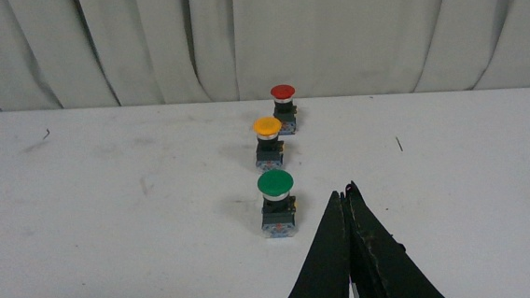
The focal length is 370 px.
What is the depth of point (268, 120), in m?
0.503
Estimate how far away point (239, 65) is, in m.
0.650
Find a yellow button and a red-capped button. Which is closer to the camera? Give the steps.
Yellow button: at (266, 126), depth ~ 49.5 cm
Red-capped button: at (281, 92), depth ~ 57.6 cm
Compare the depths: 49.5 < 57.6
Closer: yellow button
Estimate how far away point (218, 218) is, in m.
0.455
